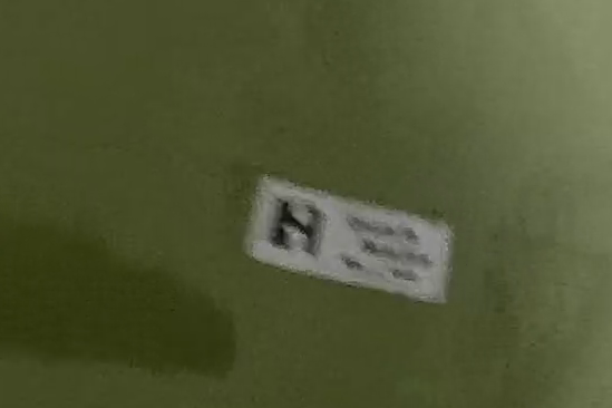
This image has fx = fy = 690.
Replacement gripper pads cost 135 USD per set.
Q: Tell me the width of the white label near (x=349, y=240) in the real world.
A: 0.8 in
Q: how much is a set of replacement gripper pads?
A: 135 USD
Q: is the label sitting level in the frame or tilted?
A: tilted, right end lower
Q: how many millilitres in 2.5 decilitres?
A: 250 ml
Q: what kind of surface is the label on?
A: It's on a mostly plain olive-green surface with a darker patch at the left.
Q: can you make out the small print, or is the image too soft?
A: too blurry to read
